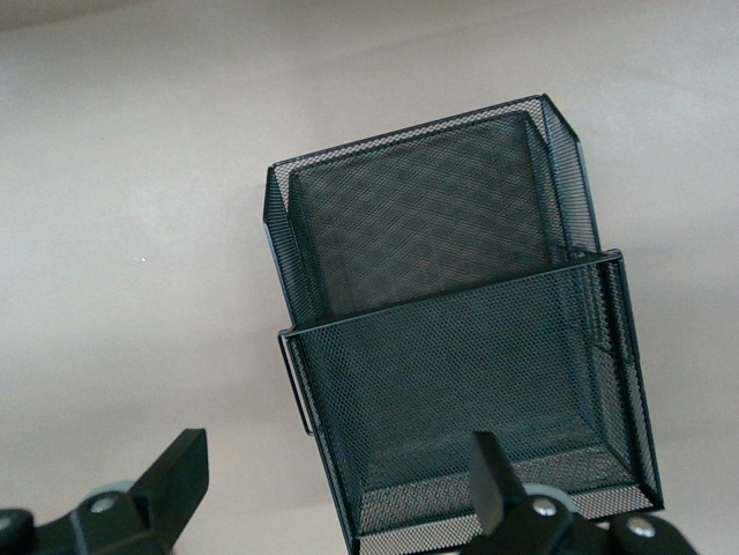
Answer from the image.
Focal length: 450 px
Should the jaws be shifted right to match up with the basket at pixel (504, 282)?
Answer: yes
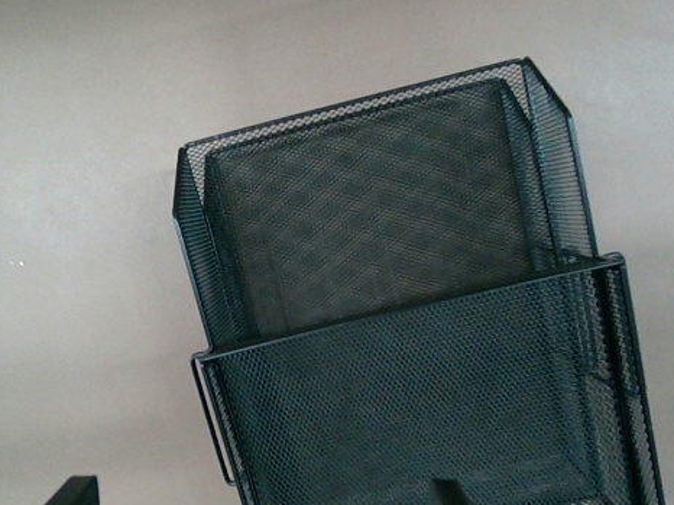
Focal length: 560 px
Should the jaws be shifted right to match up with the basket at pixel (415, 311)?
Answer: yes
